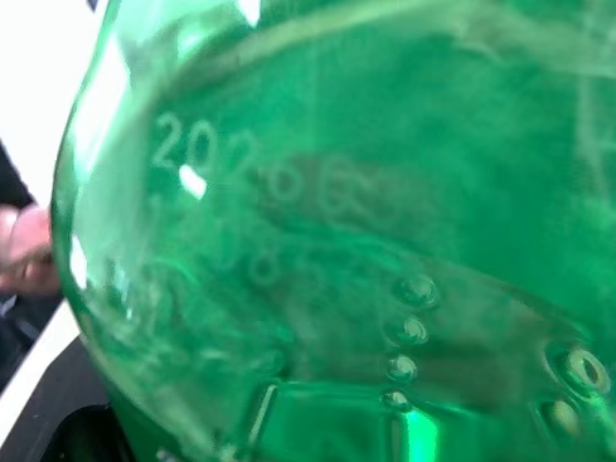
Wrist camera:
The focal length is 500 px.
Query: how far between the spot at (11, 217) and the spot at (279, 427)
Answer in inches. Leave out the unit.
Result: 34.0
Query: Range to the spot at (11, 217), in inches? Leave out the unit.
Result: 31.5
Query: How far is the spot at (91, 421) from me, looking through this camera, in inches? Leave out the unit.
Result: 2.6
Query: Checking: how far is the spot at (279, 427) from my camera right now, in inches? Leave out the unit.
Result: 3.3
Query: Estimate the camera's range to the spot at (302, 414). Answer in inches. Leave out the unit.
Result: 3.5
